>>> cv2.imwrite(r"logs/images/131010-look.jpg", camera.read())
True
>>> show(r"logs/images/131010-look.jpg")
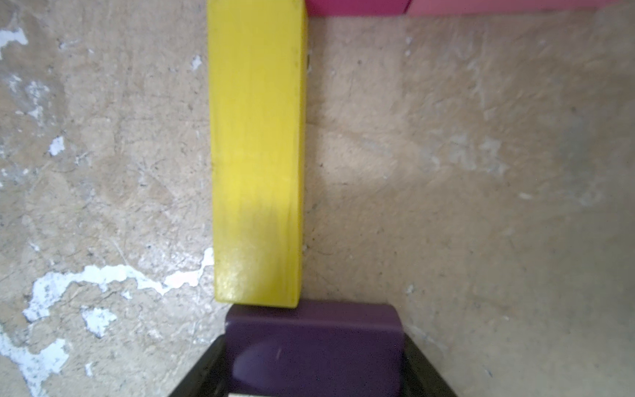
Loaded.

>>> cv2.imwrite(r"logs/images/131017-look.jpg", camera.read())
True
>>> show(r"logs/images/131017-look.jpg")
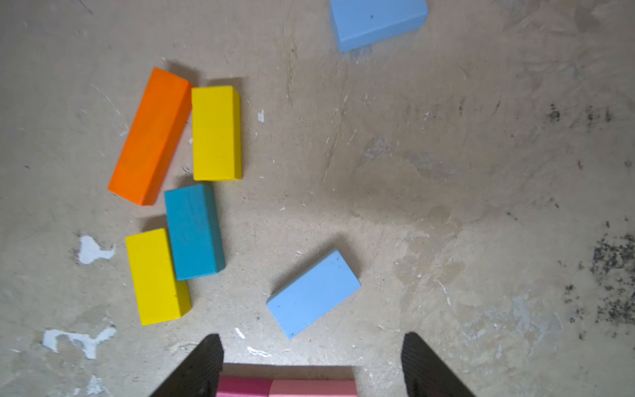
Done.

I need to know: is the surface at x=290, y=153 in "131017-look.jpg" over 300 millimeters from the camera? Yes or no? No
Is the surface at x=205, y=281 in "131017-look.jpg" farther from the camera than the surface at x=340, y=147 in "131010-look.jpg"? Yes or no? Yes
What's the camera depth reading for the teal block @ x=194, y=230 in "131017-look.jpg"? 168 millimeters
